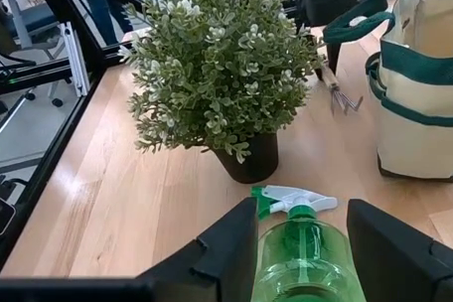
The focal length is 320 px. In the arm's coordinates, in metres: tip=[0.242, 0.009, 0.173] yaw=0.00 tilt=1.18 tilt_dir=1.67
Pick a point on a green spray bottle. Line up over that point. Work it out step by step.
Green spray bottle: pixel (302, 269)
Where the gripper would land: below the picture
Offset right in the picture ≈ -0.016 m
Offset up in the picture ≈ 0.033 m
Picture right, in the arm's axes = (cos(yaw), sin(yaw)) = (cos(0.00), sin(0.00)) = (1.000, 0.000)
Picture up, in the arm's axes = (-sin(yaw), cos(yaw)) = (0.000, 1.000)
Move = offset right × picture right + offset up × picture up = -0.016 × (1.000, 0.000) + 0.033 × (0.000, 1.000) = (-0.016, 0.033) m
Target = tip + move = (0.242, 0.009) + (-0.016, 0.033) = (0.226, 0.042) m
Length of the move = √((-0.016)² + 0.033²) = 0.037 m
Lined up to begin with (within 0.02 m)? 0.037 ≥ 0.02, so no
